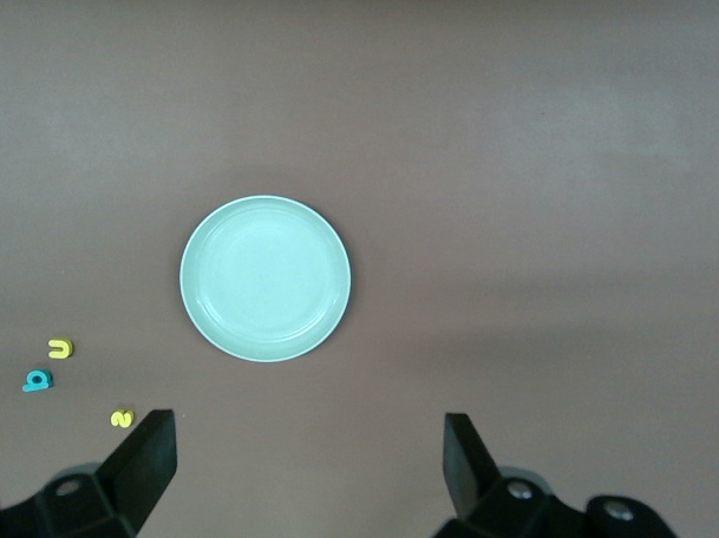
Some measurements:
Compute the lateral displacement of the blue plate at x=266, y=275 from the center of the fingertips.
8.0 centimeters left

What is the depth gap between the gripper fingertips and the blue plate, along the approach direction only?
Roughly 39.2 centimeters

